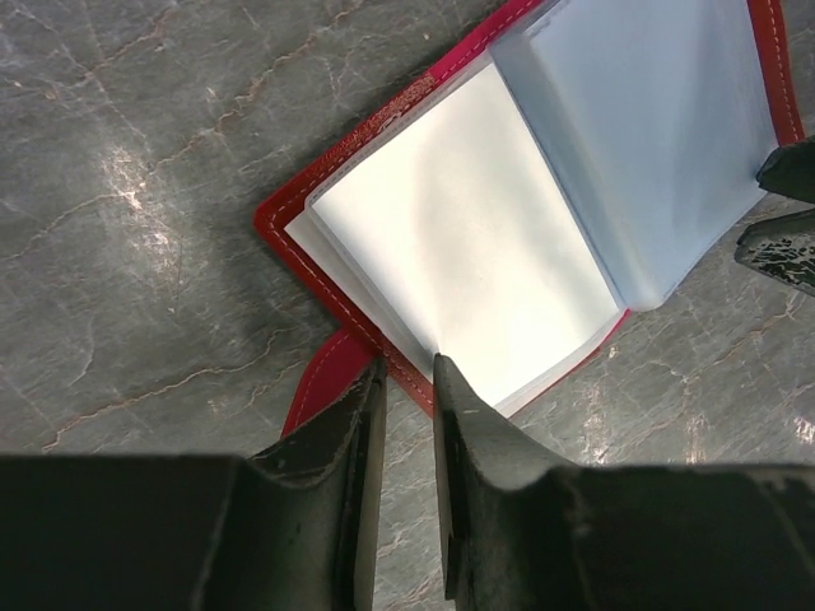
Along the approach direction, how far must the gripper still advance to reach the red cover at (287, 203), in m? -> 0.022 m
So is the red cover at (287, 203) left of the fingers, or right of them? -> left
